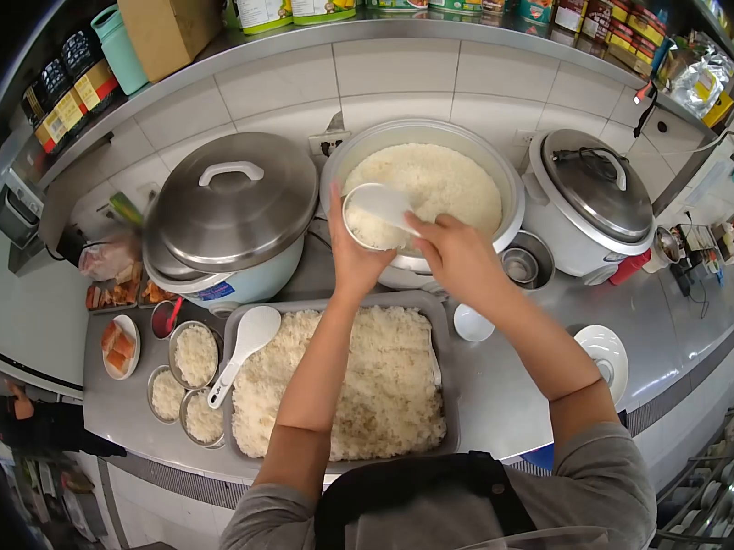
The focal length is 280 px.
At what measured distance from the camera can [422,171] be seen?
657 mm

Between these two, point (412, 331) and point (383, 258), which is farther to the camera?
point (412, 331)

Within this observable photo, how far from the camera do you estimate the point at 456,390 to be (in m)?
0.516

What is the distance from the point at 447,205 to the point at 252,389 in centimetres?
58.4

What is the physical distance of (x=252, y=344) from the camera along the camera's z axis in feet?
1.828

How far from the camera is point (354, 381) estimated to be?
574 millimetres

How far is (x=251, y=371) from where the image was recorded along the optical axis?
53.9 centimetres

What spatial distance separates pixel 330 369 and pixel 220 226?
38.6 centimetres

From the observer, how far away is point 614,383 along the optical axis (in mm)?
506

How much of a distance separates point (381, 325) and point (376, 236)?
0.253 m

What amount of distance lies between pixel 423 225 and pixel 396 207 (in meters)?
0.073

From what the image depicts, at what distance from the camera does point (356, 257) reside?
1.318 feet

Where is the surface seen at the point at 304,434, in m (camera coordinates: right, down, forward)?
(-0.090, 0.220, 0.341)

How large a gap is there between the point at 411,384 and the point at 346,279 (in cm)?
28.3

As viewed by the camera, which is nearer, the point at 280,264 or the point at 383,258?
the point at 383,258

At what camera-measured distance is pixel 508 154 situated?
80.3 centimetres

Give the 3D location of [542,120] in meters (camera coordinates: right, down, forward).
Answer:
(0.552, -0.507, 0.676)

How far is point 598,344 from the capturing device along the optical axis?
0.551 meters

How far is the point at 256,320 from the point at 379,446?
37.0 centimetres

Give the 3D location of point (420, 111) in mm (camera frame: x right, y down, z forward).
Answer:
(140, -453, 674)
